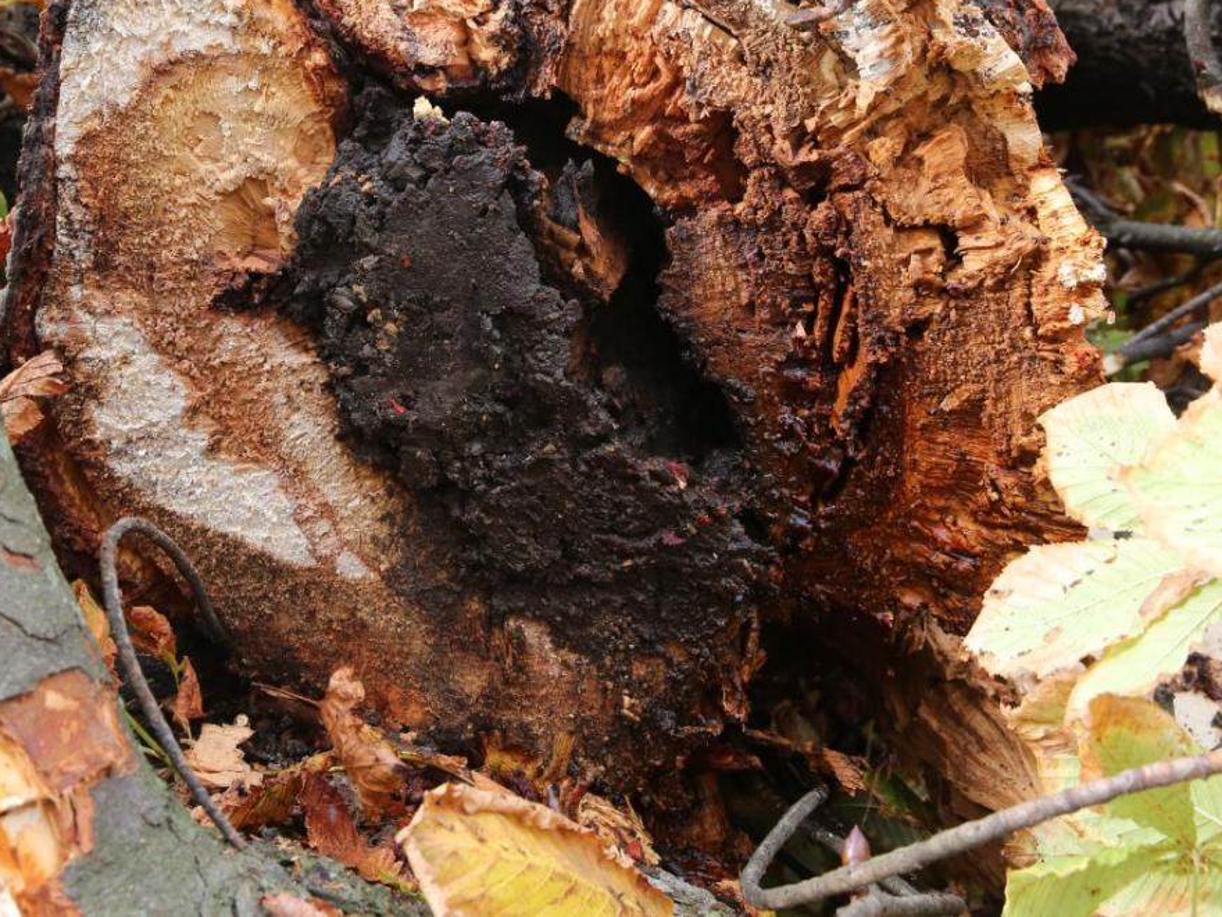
**What distance is the thin twig at (x=134, y=657) from the camera at?**
68.2cm

**Is point (x=363, y=136) or is the green leaf at (x=1072, y=603) the farther one from the camera?**
Point (x=363, y=136)

**Estimate depth: point (x=817, y=254).**
75.6cm

**How far does the camera sit from point (x=364, y=0)?**
76.3cm

**Guess how far point (x=858, y=96) is from the lens.**
72.3cm

**need distance the green leaf at (x=1072, y=603) to the thin twig at (x=134, y=657)**
36.2cm

